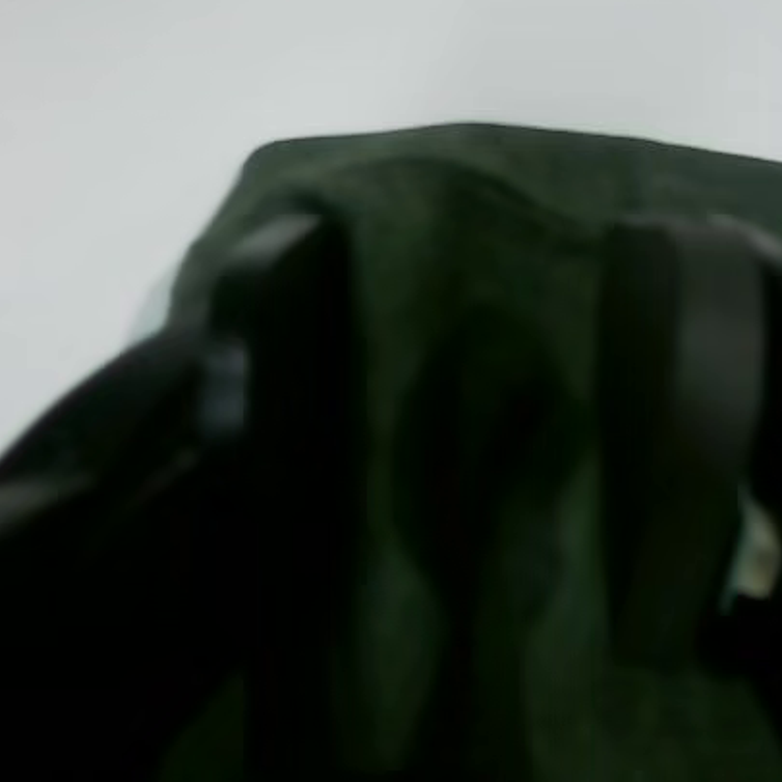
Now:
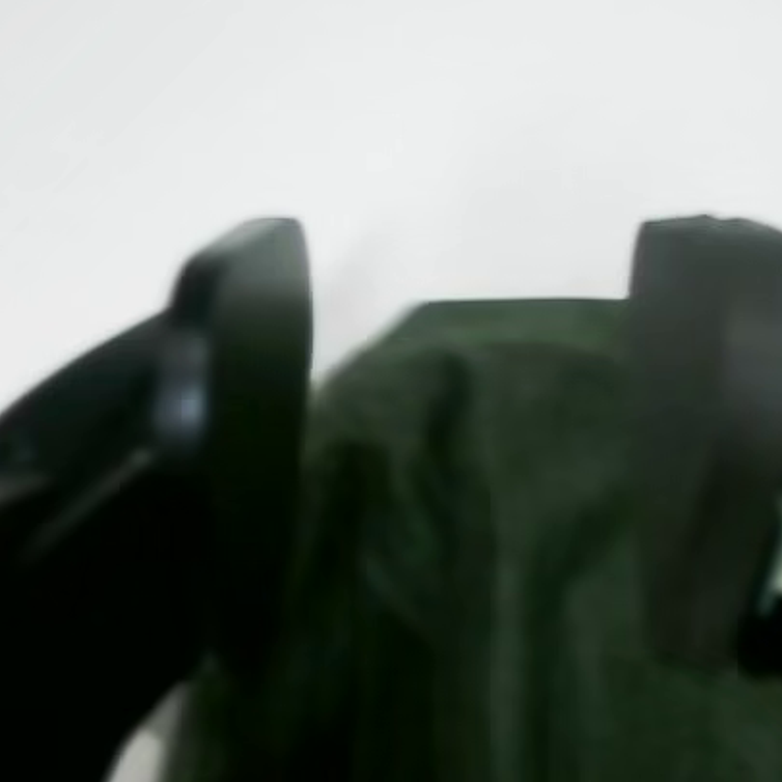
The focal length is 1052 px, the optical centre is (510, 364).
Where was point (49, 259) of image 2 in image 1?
out of view
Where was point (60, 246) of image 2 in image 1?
[1, 49]
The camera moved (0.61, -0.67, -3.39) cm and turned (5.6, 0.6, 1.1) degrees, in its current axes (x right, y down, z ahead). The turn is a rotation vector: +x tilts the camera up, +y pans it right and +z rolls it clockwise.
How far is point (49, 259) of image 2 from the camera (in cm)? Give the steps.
Same point in image 1: out of view, so can't triangulate
Depth by eye: about 16.8 cm
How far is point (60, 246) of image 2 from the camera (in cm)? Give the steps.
Same point in image 1: (1, 49)
Lens distortion: small
With the camera's turn undone = (1, 49) rotated by (-5.6, -0.6, -1.1) degrees = (-5, 167)
Parallax in y = 167 - 246 = -79 px
Pixels from centre = 167 - 364 = -197 px
Depth = (focal length * move down - pixels from centre * move ahead) / parallax = (1052 * (-0.67) - (-197) * (-3.39)) / (-79) = (-704.84 - 667.83) / (-79) = -1372.67 / (-79) = 17.4 cm
